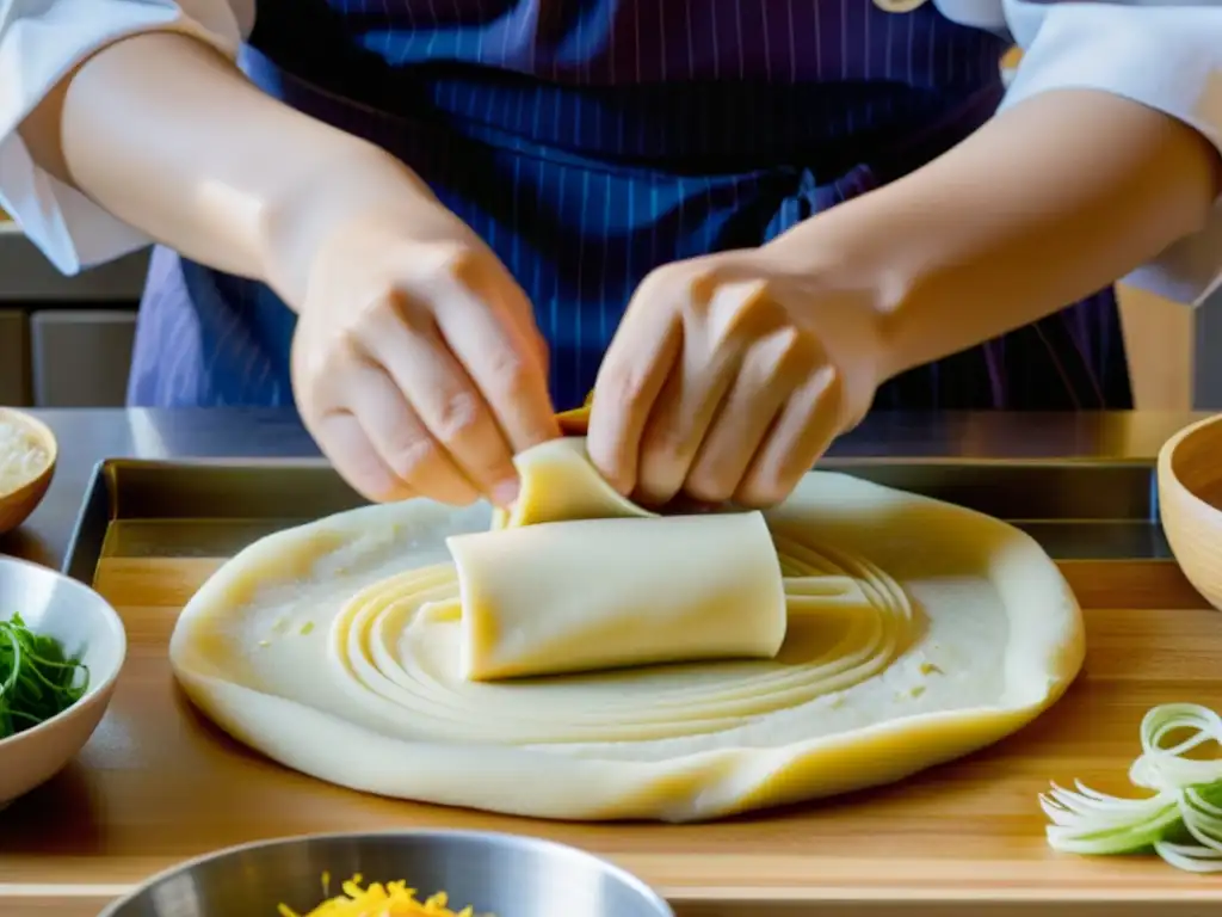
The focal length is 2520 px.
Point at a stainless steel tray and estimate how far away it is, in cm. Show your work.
Position in the image: (312, 493)
Edges: (81, 510), (1150, 502)
Span in the image = sqrt((1150 - 81)^2 + (510 - 502)^2) = 1069 px
Physical span: about 43.9 cm
Depth = focal length * physical span / span in the image = 2520 * 43.9 / 1069 = 103.5 cm
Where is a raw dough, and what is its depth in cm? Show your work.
Position in the image: (634, 730)
Edges: (183, 681), (1080, 651)
Span in the image = sqrt((1080 - 183)^2 + (681 - 651)^2) = 898 px
Physical span: about 30.8 cm
Depth = focal length * physical span / span in the image = 2520 * 30.8 / 898 = 86.4 cm
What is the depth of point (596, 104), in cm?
107.1
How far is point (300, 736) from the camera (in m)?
0.81
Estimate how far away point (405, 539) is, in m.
0.98
